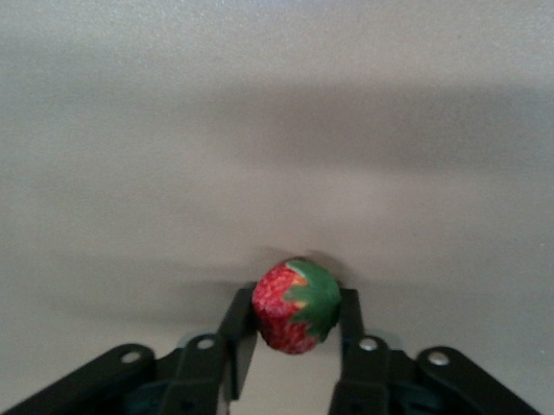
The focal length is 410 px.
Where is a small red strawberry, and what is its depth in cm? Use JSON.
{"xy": [296, 295], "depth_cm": 13.6}
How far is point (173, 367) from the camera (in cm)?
11.4
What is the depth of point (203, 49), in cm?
13.5
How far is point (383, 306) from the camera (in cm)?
16.2
